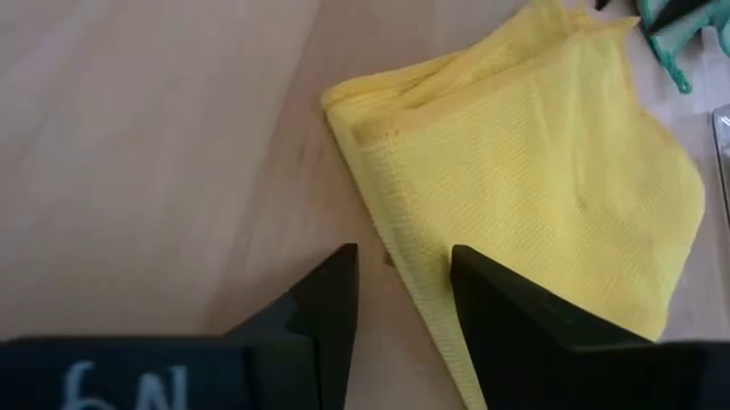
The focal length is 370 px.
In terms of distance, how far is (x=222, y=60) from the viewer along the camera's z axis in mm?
107

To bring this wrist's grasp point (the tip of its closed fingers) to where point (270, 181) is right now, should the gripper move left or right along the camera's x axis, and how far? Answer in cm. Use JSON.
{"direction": "left", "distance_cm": 3.8}

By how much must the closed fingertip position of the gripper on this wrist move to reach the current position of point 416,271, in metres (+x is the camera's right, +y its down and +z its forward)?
(0.007, 0.003, 0.010)

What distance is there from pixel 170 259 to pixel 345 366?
0.168 ft

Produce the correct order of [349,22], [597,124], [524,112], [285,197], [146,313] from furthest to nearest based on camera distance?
[597,124]
[524,112]
[349,22]
[285,197]
[146,313]

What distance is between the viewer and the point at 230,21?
11.1cm

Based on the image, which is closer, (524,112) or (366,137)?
(366,137)

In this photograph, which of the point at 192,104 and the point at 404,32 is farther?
the point at 404,32

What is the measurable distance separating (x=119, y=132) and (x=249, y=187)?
0.034 metres

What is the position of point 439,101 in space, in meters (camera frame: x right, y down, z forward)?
(0.027, -0.037, 0.132)

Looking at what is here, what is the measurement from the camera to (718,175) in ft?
1.040

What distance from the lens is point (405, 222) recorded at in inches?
4.59

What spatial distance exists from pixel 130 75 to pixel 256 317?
0.237 feet

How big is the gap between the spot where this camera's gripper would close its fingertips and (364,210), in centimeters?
2.4

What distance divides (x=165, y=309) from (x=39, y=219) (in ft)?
0.106

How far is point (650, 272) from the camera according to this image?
17.9 cm

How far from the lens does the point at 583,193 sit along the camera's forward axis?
0.175 m

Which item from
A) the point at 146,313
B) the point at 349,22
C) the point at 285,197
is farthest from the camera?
the point at 349,22

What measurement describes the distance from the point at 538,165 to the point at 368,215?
0.277ft

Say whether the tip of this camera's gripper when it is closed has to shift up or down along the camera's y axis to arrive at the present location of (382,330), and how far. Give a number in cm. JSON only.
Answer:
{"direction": "down", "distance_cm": 2.1}

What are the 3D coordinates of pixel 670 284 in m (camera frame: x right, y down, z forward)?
(0.154, 0.040, 0.183)

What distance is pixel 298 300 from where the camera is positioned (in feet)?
0.235

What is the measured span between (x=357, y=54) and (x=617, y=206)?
0.487 feet

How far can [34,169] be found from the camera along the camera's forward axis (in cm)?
7.9

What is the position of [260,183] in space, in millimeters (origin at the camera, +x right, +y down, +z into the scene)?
(-30, -6, 106)

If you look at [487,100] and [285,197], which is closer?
[285,197]

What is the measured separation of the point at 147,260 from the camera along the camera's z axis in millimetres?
87
